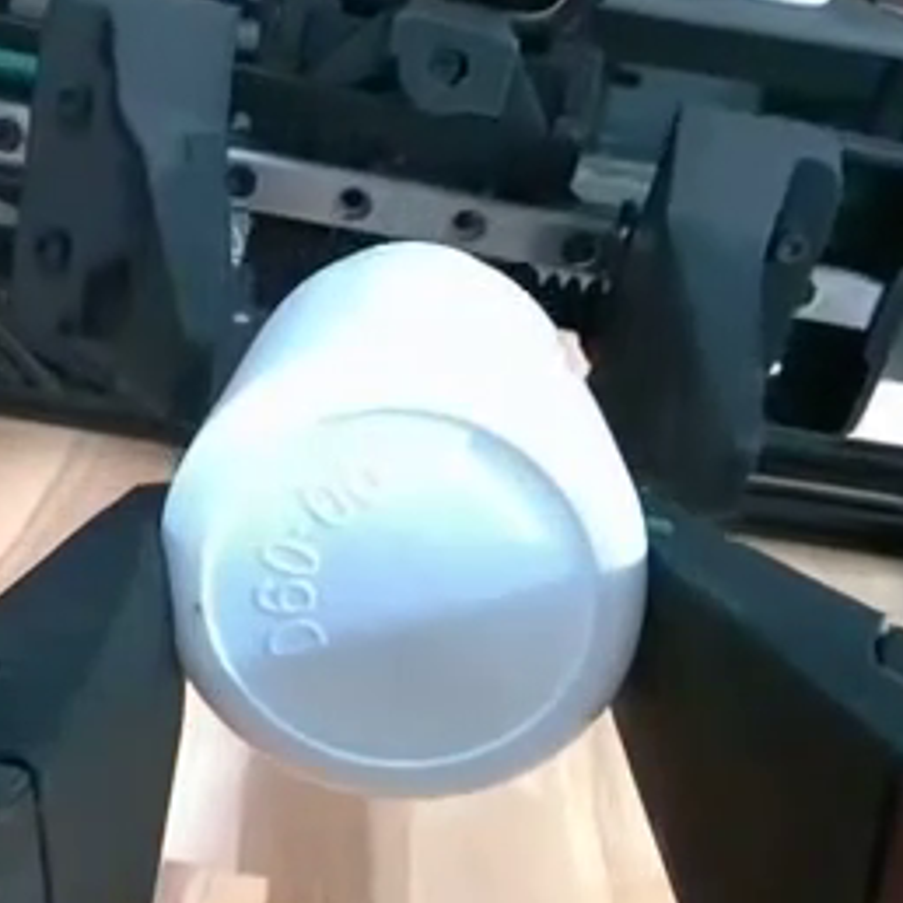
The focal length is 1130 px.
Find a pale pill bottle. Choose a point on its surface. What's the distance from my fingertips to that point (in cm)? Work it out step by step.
Where the fingertips would meet: pixel (406, 527), depth ~ 10.9 cm
Pale pill bottle: pixel (404, 509), depth ~ 8.3 cm
Ahead = object depth - fingertip depth = 8.3 - 10.9 = -2.6 cm
Right of the fingertips ~ -0.3 cm
Down from the fingertips ~ -0.6 cm
Distance = sqrt(ahead**2 + right**2 + down**2) = sqrt((-2.6)**2 + (-0.3)**2 + (-0.6)**2) = 2.7 cm
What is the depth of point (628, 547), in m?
0.088
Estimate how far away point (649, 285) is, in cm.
16.8
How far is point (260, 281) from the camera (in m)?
0.213
